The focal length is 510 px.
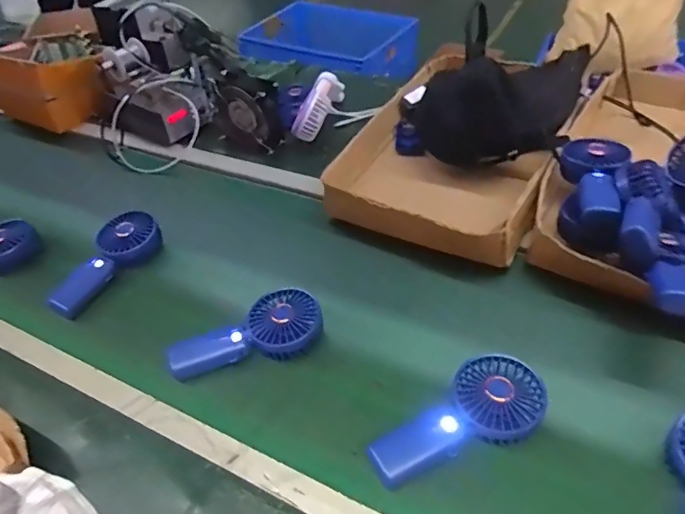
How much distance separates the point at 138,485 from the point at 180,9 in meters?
0.75

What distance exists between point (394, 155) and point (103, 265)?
1.638 feet

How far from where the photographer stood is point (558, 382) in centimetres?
61.4

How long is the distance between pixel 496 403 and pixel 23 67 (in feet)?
3.14

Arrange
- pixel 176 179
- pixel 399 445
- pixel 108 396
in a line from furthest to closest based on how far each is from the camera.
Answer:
pixel 176 179
pixel 108 396
pixel 399 445

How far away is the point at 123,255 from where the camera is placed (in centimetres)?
68.4

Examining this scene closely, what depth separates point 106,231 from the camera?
712mm

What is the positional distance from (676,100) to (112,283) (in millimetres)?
959

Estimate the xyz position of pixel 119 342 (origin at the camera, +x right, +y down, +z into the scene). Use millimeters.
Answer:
(-288, 111, 643)

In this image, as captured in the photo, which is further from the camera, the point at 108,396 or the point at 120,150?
the point at 120,150

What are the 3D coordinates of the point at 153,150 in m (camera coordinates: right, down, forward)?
(-0.337, -0.189, 0.898)

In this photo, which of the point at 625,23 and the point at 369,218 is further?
the point at 625,23

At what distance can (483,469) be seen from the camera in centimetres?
53.1

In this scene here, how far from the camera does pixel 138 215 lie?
722mm

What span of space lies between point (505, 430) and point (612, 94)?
71.4 centimetres

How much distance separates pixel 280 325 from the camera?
0.58m

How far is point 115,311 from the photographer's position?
653 millimetres

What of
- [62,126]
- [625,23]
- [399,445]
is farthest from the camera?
[625,23]

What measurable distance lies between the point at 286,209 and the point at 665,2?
1.59m

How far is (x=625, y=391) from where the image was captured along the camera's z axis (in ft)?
1.96

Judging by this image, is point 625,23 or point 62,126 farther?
point 625,23

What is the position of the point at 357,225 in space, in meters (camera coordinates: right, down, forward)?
(0.020, -0.045, 0.739)

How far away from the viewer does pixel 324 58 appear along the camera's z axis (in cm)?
193.0
